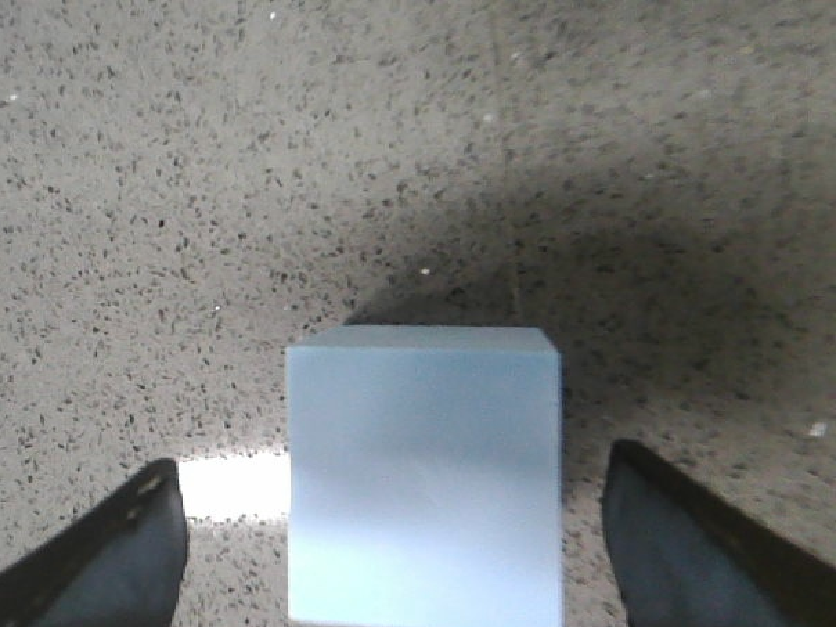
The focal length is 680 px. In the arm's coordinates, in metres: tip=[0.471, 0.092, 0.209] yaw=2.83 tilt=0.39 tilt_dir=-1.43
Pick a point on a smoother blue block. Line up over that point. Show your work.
Smoother blue block: pixel (425, 428)
Spot straight below the gripper: (432, 460)
Error right in the picture ≈ -0.002 m
Error up in the picture ≈ 0.007 m
Picture right, in the arm's axes = (cos(yaw), sin(yaw)) = (cos(2.83), sin(2.83)) = (-0.952, 0.307)
Picture up, in the arm's axes = (-sin(yaw), cos(yaw)) = (-0.307, -0.952)
Move = error right × picture right + error up × picture up = -0.002 × (-0.952, 0.307) + 0.007 × (-0.307, -0.952) = (0.000, -0.007) m
Target = tip + move = (0.471, 0.092) + (0.000, -0.007) = (0.471, 0.085) m
Distance to move = √(0.000² + (-0.007)²) = 0.007 m
Lined up before the move (within 0.02 m)? 0.007 < 0.02, so yes
